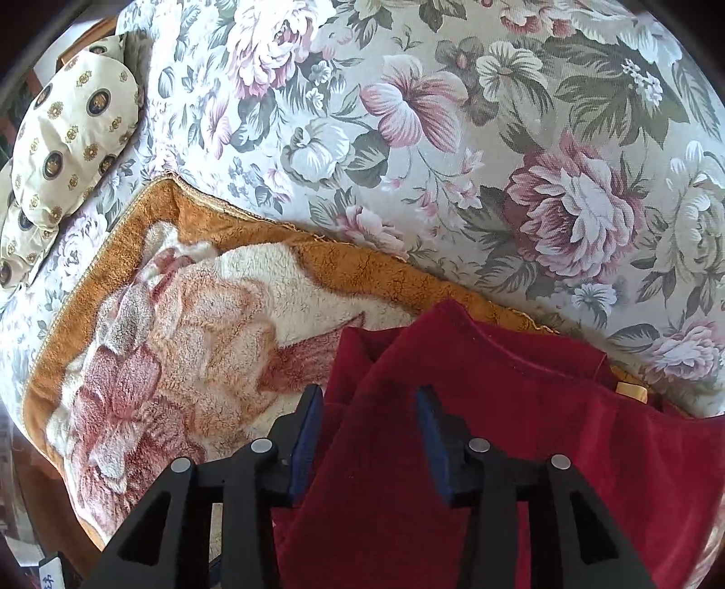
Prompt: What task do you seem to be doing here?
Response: Handling or folding a red cloth

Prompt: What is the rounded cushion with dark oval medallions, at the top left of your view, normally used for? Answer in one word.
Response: Comfort

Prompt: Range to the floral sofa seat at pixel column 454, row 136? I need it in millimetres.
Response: 123

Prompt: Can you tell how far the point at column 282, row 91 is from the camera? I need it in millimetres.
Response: 145

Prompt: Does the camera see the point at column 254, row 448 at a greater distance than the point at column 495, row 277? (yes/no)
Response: No

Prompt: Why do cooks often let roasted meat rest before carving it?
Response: Resting helps the meat keep its juices when it is cut.

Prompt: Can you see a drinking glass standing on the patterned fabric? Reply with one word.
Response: No

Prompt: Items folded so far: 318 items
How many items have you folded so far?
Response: 318 items

